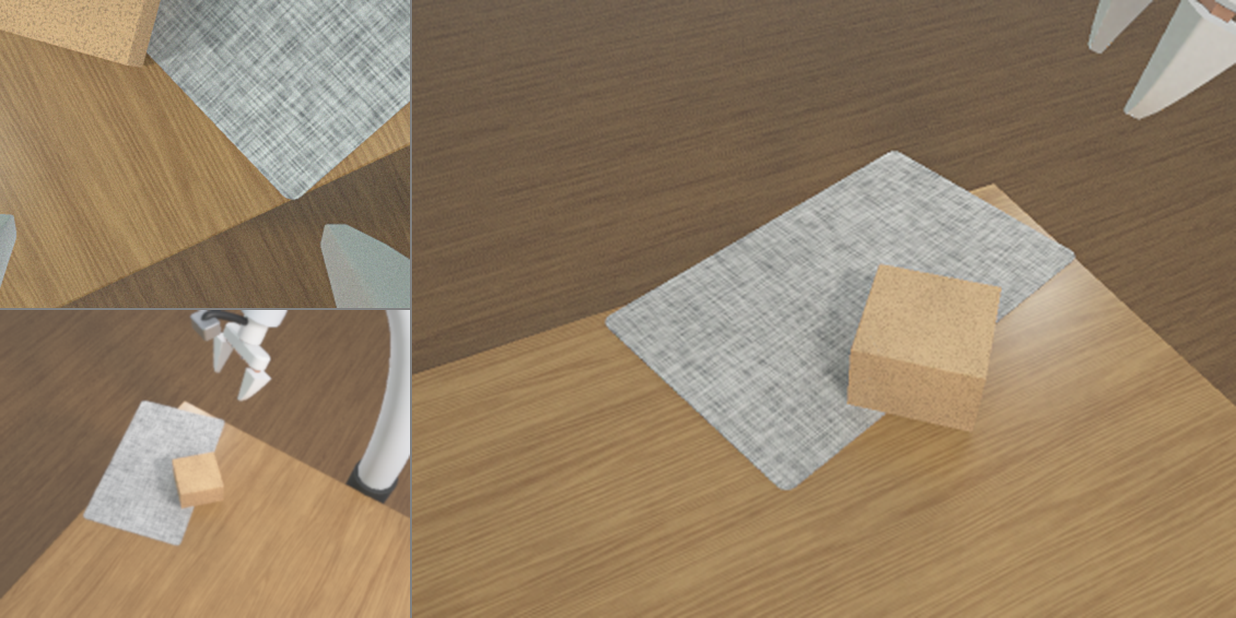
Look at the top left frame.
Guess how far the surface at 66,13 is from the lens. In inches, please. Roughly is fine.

10 in, roughly.

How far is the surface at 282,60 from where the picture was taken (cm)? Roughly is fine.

Roughly 31 cm from the viewpoint.

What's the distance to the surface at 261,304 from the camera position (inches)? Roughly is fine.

It's 45 in away.

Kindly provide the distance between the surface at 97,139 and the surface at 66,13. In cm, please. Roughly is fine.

~9 cm

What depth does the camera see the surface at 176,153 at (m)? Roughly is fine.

Somewhere near 0.33 m.

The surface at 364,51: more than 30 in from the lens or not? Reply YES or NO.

NO.

